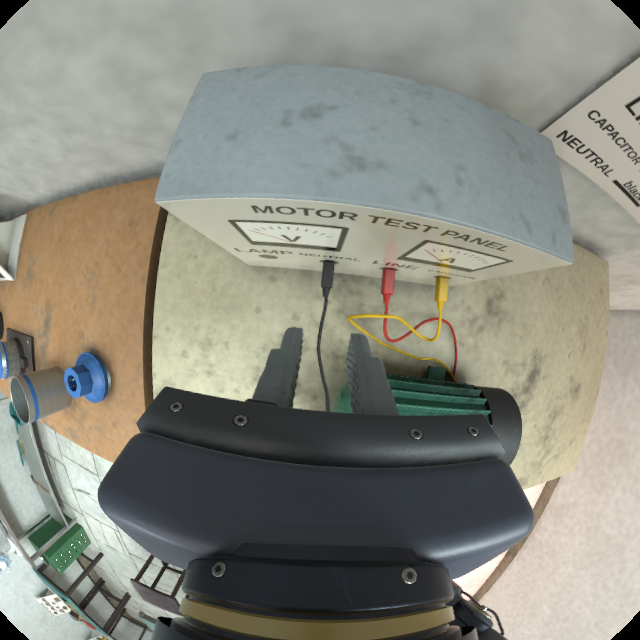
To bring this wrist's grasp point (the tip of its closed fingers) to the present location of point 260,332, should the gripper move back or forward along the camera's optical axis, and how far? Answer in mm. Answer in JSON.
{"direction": "forward", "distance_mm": 204}

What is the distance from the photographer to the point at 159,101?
0.192 meters

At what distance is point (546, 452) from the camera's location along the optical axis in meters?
0.381

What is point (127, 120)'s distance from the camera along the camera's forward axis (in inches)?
8.25

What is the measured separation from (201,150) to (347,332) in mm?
295

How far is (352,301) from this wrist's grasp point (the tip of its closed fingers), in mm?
213

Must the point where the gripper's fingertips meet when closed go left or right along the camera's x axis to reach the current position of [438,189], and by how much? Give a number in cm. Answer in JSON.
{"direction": "right", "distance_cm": 6.4}

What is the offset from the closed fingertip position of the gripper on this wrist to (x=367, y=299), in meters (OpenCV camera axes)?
(0.064, -0.045, 0.204)

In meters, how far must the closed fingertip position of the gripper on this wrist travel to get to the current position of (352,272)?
0.204

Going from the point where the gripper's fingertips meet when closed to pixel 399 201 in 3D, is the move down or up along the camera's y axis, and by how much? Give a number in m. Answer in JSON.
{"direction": "up", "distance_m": 0.079}

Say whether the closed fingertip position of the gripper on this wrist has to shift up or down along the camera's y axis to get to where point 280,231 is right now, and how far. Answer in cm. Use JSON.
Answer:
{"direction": "up", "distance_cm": 8.2}

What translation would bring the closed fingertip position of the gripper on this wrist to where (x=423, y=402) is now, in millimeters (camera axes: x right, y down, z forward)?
(108, 74, 94)

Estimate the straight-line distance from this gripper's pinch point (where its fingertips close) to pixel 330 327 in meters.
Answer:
0.205

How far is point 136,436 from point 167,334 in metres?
0.369

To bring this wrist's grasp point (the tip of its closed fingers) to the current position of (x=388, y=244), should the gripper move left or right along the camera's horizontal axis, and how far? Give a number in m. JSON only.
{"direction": "right", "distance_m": 0.050}

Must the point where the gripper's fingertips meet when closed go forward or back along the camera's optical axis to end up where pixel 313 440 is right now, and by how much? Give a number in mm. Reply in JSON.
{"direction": "back", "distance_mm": 100}

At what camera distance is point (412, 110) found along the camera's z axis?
0.406 ft

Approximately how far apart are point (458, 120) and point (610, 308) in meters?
2.008

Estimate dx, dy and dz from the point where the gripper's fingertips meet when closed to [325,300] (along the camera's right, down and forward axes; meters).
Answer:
(0.003, -0.037, 0.127)

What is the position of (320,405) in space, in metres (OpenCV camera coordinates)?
(0.001, 0.126, 0.372)
